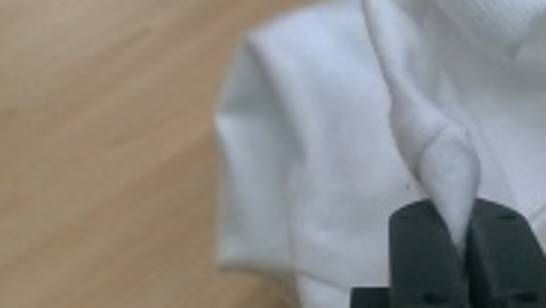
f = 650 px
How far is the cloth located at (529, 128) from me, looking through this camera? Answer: Somewhere near 10.8 centimeters.
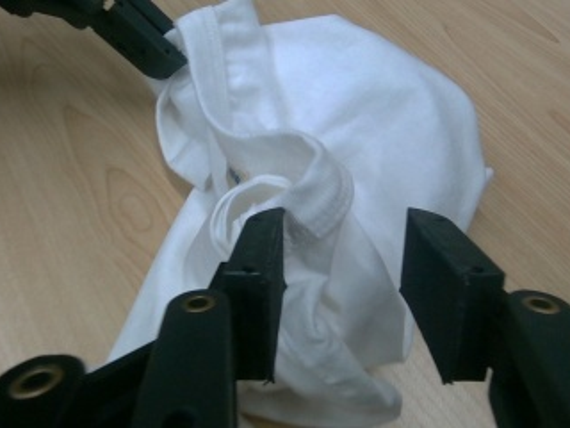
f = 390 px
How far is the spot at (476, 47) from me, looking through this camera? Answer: Somewhere near 24.3 centimeters.
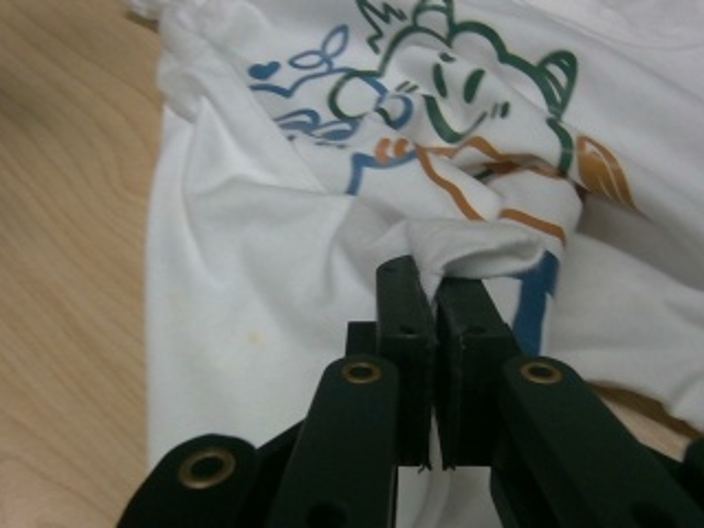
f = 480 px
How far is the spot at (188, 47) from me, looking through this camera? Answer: Somewhere near 22.8 centimeters.
